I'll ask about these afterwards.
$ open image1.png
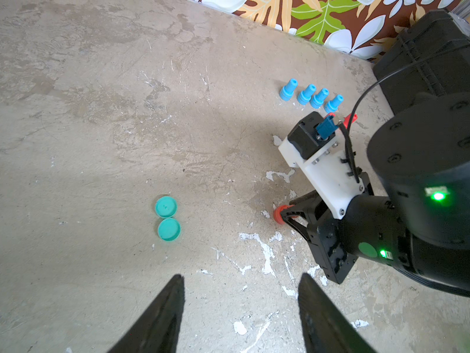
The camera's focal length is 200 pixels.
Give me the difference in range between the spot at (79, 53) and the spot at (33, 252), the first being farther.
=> 9.6 cm
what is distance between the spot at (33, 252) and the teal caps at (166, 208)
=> 12.7 cm
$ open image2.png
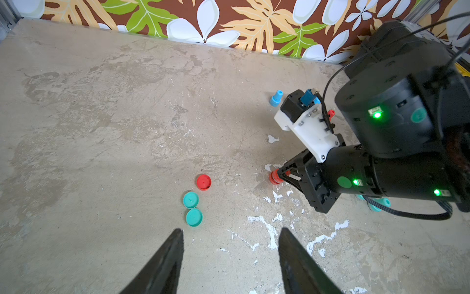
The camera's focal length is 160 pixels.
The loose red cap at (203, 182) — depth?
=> 29.8 cm
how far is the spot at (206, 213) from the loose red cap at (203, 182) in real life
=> 4.9 cm
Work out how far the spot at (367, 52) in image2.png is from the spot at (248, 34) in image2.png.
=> 37.9 cm
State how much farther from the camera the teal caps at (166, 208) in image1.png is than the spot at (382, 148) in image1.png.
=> 14.2 cm
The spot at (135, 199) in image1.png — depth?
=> 25.1 cm
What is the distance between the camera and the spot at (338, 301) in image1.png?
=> 28.8 cm
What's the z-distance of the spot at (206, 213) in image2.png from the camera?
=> 27.8 cm
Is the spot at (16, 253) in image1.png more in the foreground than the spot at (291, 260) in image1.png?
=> yes
